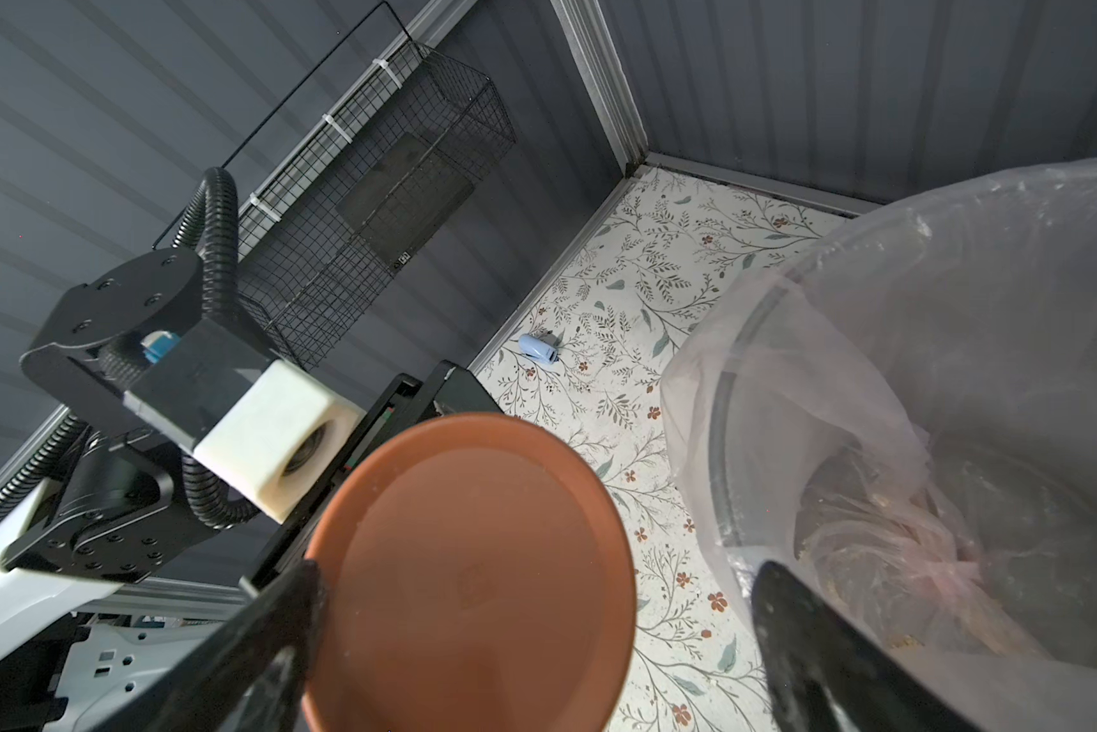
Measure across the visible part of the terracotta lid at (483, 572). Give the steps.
Physical size: about 7.1 cm
Endpoints: (322, 572), (632, 572)
Size in the image = 632 - 322 = 310 px
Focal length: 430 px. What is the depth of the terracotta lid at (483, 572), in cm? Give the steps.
Distance from the camera = focal length * physical size / size in the image = 430 * 7.1 / 310 = 9.8 cm
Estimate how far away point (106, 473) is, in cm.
20.4
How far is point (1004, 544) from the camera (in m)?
0.34
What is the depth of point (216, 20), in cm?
43.3
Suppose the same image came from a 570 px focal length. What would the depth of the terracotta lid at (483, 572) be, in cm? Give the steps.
Distance from the camera = focal length * physical size / size in the image = 570 * 7.1 / 310 = 13.1 cm
